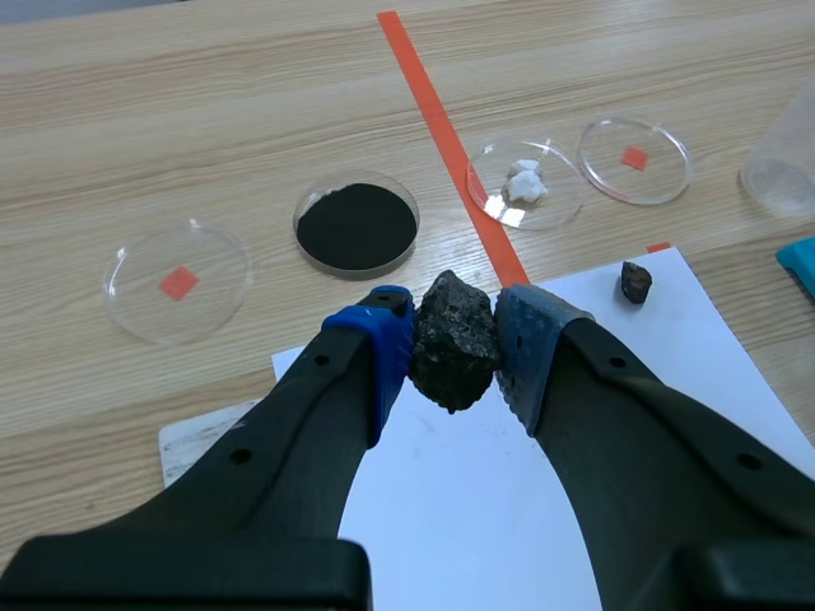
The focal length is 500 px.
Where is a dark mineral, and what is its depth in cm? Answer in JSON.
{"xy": [456, 357], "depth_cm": 13.0}
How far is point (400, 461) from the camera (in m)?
0.278
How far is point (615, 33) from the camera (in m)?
0.475
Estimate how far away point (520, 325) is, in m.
0.125
